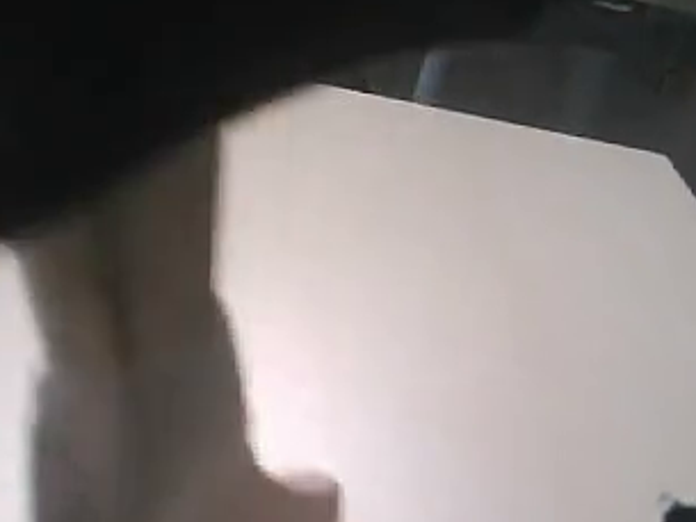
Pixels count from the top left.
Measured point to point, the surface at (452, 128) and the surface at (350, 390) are 37.4 cm apart.
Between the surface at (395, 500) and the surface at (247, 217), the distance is 23.0 cm.
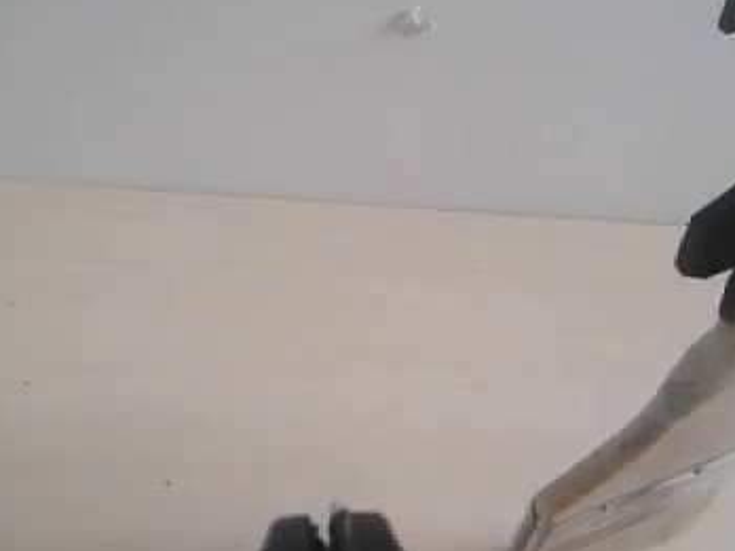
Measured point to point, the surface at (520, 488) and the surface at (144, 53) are 35.3 cm apart.
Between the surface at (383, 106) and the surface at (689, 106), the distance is 20.3 cm.
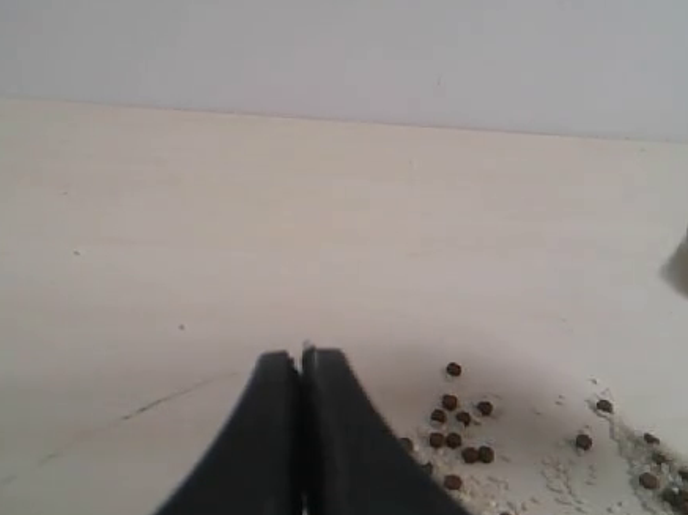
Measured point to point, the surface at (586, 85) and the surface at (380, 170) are 22.9 cm apart.
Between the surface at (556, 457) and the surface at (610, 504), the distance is 3.1 cm.
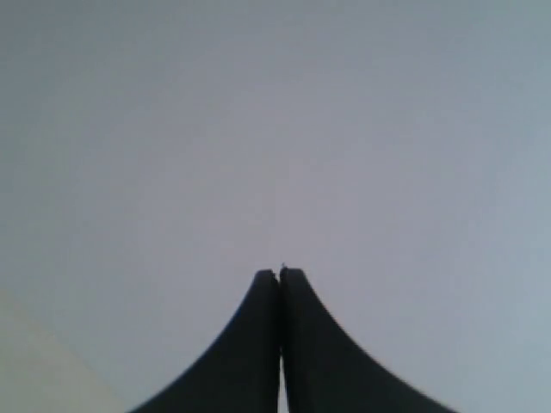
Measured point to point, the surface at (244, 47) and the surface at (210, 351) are 64.5 cm apart.
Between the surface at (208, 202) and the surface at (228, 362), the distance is 60.3 cm.
